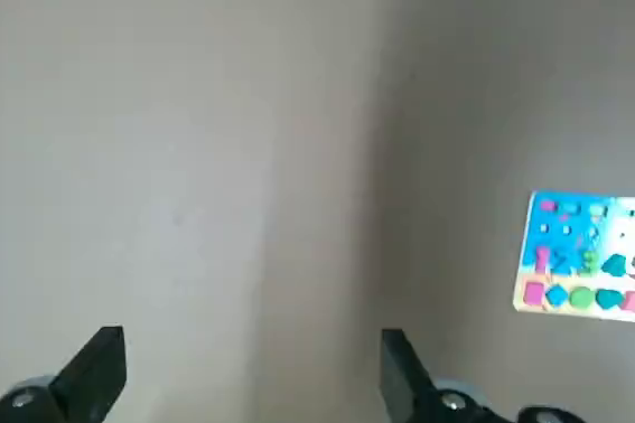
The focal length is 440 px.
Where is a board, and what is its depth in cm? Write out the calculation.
Location: (576, 266)
Endpoints: (573, 315), (581, 194)
Size in the image = √((581 − 573)² + (315 − 194)²) = 121 px
Physical size ≈ 17.9 cm
Depth = focal length × physical size ÷ size in the image = 440 × 17.9 ÷ 121 = 65.1 cm
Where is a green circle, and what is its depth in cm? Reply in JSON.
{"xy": [581, 297], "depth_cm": 62.5}
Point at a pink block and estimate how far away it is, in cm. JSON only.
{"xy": [534, 293], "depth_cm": 62.7}
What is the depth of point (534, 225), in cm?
61.2
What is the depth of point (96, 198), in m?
0.631
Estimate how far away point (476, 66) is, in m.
0.586
